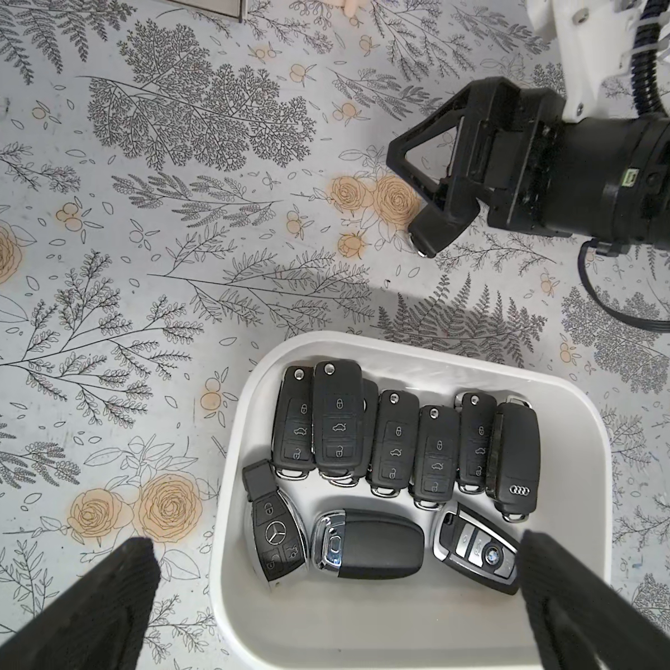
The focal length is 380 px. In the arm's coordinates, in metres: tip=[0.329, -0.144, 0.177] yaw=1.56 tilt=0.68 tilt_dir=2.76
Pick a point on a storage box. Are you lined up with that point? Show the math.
Storage box: pixel (430, 620)
Where the gripper would land if lowered vertically: (262, 459)
Offset right in the image ≈ 0.108 m
Offset up in the image ≈ -0.098 m
Image right, in the arm's axes = (cos(yaw), sin(yaw)) = (cos(1.56), sin(1.56)) = (0.011, 1.000)
Image up, in the arm's axes = (-sin(yaw), cos(yaw)) = (-1.000, 0.011)
Move = offset right * image right + offset up * image up = 0.108 * (0.011, 1.000) + (-0.098) * (-1.000, 0.011) = (0.099, 0.107) m
Goal = tip + move = (0.329, -0.144) + (0.099, 0.107) = (0.428, -0.037) m
Length of the move = sqrt(0.099^2 + 0.107^2) = 0.146 m
Lined up (within 0.02 m)? 0.146 >= 0.02, so no
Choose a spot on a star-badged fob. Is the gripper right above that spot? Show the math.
Star-badged fob: pixel (273, 522)
Where the gripper would land if lowered vertically: (262, 459)
Offset right in the image ≈ 0.007 m
Offset up in the image ≈ -0.036 m
Image right, in the arm's axes = (cos(yaw), sin(yaw)) = (cos(1.56), sin(1.56)) = (0.011, 1.000)
Image up, in the arm's axes = (-sin(yaw), cos(yaw)) = (-1.000, 0.011)
Move = offset right * image right + offset up * image up = 0.007 * (0.011, 1.000) + (-0.036) * (-1.000, 0.011) = (0.036, 0.007) m
Goal = tip + move = (0.329, -0.144) + (0.036, 0.007) = (0.365, -0.137) m
Length of the move = sqrt(0.036^2 + 0.007^2) = 0.037 m
Lined up (within 0.02 m)? 0.037 >= 0.02, so no
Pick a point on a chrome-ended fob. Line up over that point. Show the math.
Chrome-ended fob: pixel (366, 545)
Where the gripper would land if lowered vertically: (262, 459)
Offset right in the image ≈ 0.070 m
Offset up in the image ≈ -0.054 m
Image right, in the arm's axes = (cos(yaw), sin(yaw)) = (cos(1.56), sin(1.56)) = (0.011, 1.000)
Image up, in the arm's axes = (-sin(yaw), cos(yaw)) = (-1.000, 0.011)
Move = offset right * image right + offset up * image up = 0.070 * (0.011, 1.000) + (-0.054) * (-1.000, 0.011) = (0.055, 0.069) m
Goal = tip + move = (0.329, -0.144) + (0.055, 0.069) = (0.384, -0.075) m
Length of the move = sqrt(0.055^2 + 0.069^2) = 0.088 m
Lined up before the move (within 0.02 m)? 0.088 >= 0.02, so no
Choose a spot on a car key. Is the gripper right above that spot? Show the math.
Car key: pixel (396, 417)
Where the gripper would land if lowered vertically: (262, 459)
Offset right in the image ≈ 0.093 m
Offset up in the image ≈ 0.024 m
Image right, in the arm's axes = (cos(yaw), sin(yaw)) = (cos(1.56), sin(1.56)) = (0.011, 1.000)
Image up, in the arm's axes = (-sin(yaw), cos(yaw)) = (-1.000, 0.011)
Move = offset right * image right + offset up * image up = 0.093 * (0.011, 1.000) + 0.024 * (-1.000, 0.011) = (-0.023, 0.093) m
Goal = tip + move = (0.329, -0.144) + (-0.023, 0.093) = (0.306, -0.051) m
Length of the move = sqrt((-0.023)^2 + 0.093^2) = 0.096 m
Lined up (within 0.02 m)? 0.096 >= 0.02, so no
